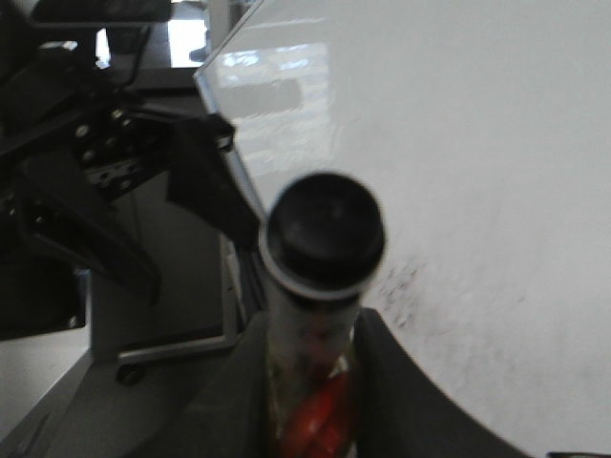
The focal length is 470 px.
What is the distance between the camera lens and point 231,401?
76 mm

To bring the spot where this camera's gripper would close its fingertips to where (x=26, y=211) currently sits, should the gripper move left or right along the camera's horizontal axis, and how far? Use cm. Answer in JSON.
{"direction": "left", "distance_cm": 12.4}

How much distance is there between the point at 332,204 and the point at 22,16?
0.246 meters

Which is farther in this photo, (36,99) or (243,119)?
(243,119)

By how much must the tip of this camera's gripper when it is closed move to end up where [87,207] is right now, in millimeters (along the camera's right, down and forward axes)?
(-95, -37, 83)

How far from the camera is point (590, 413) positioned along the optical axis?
0.214 m

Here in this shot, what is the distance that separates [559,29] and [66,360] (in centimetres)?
48.6

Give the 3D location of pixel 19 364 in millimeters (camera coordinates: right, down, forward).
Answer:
(-263, 132, 427)

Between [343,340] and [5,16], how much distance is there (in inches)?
9.85

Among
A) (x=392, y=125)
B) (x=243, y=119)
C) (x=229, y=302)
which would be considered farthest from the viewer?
(x=229, y=302)

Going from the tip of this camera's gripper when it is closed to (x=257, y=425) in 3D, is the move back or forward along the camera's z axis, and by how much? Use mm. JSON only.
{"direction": "back", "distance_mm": 46}

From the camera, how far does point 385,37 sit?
47.7 centimetres

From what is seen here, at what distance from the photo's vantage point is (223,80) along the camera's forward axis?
0.757m

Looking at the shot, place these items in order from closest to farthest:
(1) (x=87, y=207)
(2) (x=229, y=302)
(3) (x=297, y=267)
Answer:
(3) (x=297, y=267), (1) (x=87, y=207), (2) (x=229, y=302)

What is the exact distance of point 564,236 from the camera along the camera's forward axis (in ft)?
0.851

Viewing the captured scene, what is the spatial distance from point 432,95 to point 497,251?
162 mm

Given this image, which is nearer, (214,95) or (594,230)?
(594,230)

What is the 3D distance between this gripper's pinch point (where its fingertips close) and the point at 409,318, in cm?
19.9

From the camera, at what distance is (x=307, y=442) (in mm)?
83

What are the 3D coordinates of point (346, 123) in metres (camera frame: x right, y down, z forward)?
(0.037, -0.095, 0.464)

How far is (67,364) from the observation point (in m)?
0.434

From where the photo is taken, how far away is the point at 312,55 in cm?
57.6

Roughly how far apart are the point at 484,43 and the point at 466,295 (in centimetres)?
20.7

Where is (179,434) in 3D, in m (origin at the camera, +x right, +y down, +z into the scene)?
(-0.018, 0.031, 0.067)

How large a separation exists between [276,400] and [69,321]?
0.441 meters

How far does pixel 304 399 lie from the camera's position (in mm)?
91

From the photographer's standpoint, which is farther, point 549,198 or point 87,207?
point 549,198
